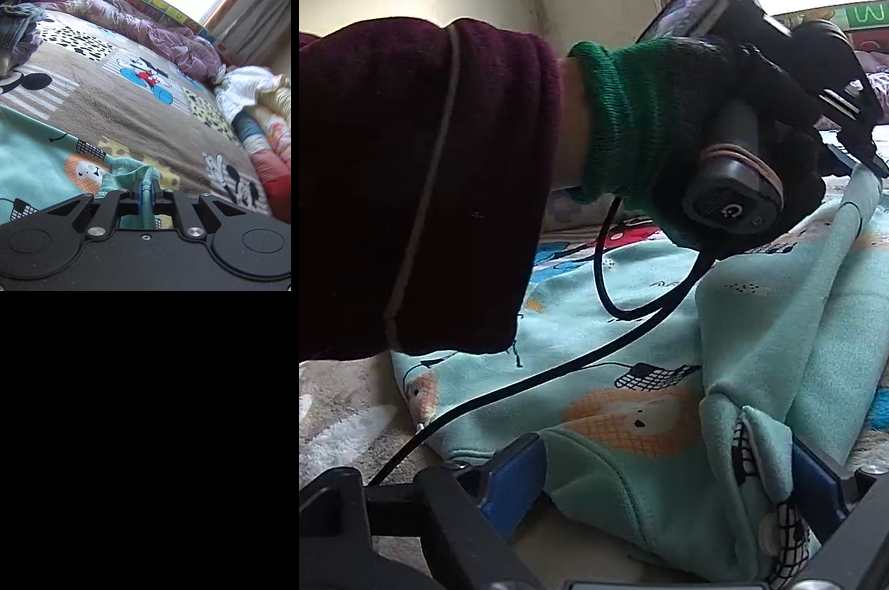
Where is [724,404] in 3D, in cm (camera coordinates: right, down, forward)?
(3.8, 3.2, 14.7)

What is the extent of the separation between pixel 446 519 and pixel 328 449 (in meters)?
0.24

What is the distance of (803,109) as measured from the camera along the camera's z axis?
236mm

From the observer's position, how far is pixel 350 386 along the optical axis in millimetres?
339

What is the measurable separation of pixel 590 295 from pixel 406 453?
171mm

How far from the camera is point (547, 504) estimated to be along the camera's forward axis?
18.4 centimetres

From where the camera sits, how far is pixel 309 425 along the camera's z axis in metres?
0.30

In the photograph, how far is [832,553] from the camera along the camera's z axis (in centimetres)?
6.0

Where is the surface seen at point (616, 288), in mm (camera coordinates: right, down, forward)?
(16, -4, 360)

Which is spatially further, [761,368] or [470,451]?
[470,451]

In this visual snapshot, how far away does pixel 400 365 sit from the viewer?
1.017 ft

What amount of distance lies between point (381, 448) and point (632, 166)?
0.631 ft

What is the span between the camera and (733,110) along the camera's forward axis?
218mm

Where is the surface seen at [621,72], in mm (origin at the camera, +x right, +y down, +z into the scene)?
(9, -91, 198)

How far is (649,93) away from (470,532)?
17.5 centimetres

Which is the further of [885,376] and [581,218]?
[581,218]

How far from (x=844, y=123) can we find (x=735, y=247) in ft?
0.45

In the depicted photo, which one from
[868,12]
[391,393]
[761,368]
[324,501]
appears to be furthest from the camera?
[868,12]

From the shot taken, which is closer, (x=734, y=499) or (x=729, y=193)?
(x=734, y=499)

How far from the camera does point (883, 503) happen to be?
7.1cm

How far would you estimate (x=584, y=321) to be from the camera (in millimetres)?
321

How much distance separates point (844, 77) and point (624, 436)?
0.24 m

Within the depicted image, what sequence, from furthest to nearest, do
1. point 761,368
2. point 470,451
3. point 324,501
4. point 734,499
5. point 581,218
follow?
point 581,218, point 470,451, point 761,368, point 734,499, point 324,501
